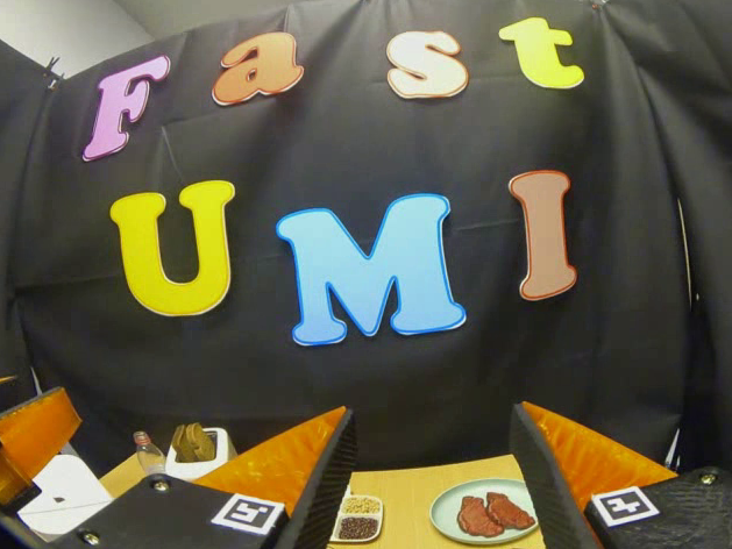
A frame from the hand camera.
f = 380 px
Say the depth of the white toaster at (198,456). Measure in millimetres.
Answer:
550 mm or so.
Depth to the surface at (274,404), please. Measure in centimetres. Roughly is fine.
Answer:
I'd estimate 73 cm.
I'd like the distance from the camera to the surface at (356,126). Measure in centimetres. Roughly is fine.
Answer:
I'd estimate 74 cm.
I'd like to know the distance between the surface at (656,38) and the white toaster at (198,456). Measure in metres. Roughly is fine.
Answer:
Somewhere around 1.56 m.
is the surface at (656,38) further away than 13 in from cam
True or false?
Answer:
true
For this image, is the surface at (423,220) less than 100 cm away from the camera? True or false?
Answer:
true
